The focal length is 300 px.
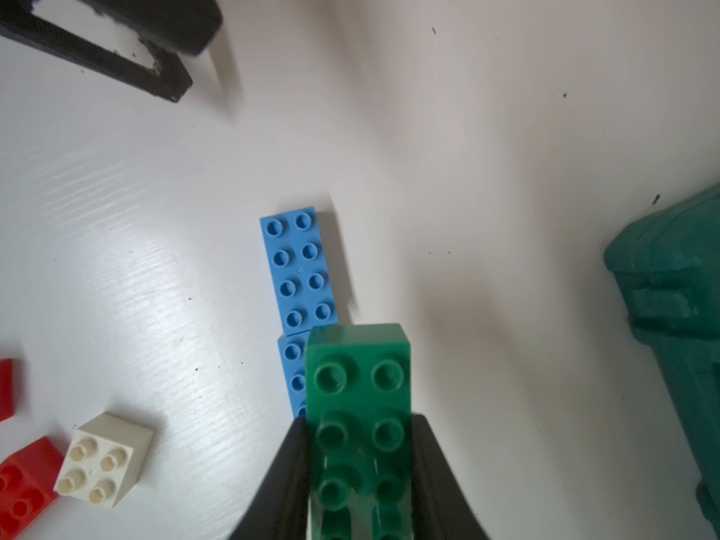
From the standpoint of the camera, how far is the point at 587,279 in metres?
0.214

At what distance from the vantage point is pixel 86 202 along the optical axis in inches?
6.81

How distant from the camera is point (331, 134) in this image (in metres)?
0.192

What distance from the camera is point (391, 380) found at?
82 mm

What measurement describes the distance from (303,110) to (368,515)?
19.4cm

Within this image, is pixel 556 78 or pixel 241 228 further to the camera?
pixel 556 78

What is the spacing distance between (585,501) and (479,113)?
0.255 metres

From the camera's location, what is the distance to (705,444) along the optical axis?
0.193m

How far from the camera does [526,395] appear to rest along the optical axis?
0.207m

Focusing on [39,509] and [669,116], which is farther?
[669,116]

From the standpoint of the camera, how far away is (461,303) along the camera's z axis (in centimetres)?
20.2

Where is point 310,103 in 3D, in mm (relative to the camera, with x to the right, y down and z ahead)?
(-32, -99, 191)

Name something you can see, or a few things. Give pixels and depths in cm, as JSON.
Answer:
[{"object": "green lego brick", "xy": [357, 407], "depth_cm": 8.2}]

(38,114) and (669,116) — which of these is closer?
(38,114)

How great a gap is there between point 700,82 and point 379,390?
0.327 meters

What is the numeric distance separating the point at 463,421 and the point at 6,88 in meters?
0.337

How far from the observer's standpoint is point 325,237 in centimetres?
19.1

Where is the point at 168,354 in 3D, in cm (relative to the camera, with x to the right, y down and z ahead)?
(-11.6, 4.7, 17.8)
